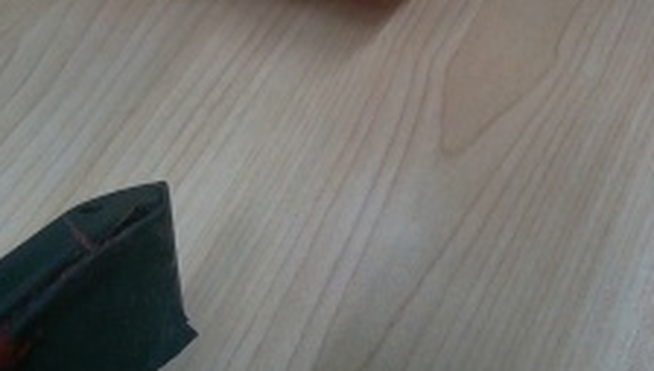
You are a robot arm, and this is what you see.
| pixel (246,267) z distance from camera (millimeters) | 133 |
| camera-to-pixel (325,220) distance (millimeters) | 134 |
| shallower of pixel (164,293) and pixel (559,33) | pixel (164,293) |
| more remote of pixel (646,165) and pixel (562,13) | pixel (562,13) |
